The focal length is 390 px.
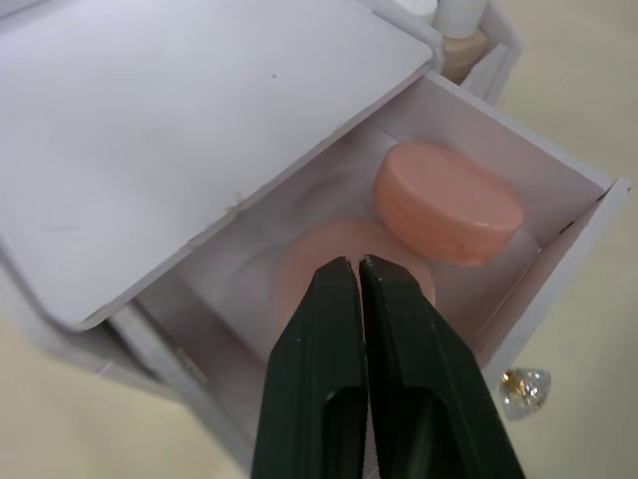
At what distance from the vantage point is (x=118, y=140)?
0.116m

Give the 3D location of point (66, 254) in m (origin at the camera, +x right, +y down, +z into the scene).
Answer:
(-0.063, 0.005, 0.097)

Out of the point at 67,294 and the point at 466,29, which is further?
the point at 466,29

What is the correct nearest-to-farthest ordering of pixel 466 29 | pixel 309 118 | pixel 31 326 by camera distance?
pixel 31 326 → pixel 309 118 → pixel 466 29

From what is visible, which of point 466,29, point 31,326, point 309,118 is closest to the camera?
point 31,326

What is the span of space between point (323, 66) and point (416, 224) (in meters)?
0.066

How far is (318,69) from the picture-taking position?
0.141 meters

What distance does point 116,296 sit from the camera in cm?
9.3

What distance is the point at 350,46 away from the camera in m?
0.150

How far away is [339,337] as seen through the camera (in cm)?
6.4

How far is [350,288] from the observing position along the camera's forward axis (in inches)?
2.95

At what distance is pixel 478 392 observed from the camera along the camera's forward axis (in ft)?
0.189

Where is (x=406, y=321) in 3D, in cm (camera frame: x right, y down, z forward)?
(1.5, 1.4, 6.6)

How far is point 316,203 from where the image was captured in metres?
0.163

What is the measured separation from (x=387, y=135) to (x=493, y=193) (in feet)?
0.187

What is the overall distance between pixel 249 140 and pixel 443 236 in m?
0.073

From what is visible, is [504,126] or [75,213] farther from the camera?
[504,126]

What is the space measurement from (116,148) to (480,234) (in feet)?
0.392

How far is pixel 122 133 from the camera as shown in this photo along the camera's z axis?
0.387 ft

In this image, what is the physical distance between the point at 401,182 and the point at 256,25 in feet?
0.273

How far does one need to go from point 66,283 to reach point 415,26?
0.149 meters

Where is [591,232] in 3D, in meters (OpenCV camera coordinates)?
(0.096, -0.002, 0.135)

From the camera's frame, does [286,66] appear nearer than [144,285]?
No
